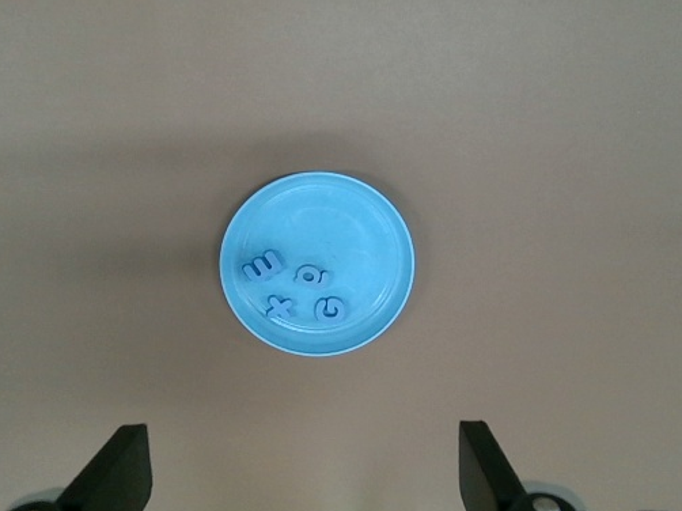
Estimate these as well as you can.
### distance from pixel [328, 133] to the blue plate at [324, 218], in cm?
8.5

### What's the distance to pixel [328, 133] from the camera position, in cm?
51.8

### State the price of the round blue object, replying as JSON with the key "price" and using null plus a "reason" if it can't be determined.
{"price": null, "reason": "The photo doesn't show what the object cost."}

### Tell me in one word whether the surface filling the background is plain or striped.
Plain

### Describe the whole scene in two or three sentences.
A round blue plate sits on a plain beige-grey surface, with a few small blue letter-shaped pieces on it. Two dark gripper fingers reach in from the bottom edge of the view, one on the left and one on the right. Soft shadows fall on the surface around the plate.

### What depth would a depth sensor at the camera report for pixel [106, 449], in cm?
13.7

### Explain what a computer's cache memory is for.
Cache memory keeps frequently used data close to the processor so it can be reached faster than from main memory.

### In this picture, how far from the camera is the blue plate at [324, 218], in cm?
54.1

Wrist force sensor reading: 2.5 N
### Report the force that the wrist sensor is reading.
The wrist force sensor reads 2.5 N.

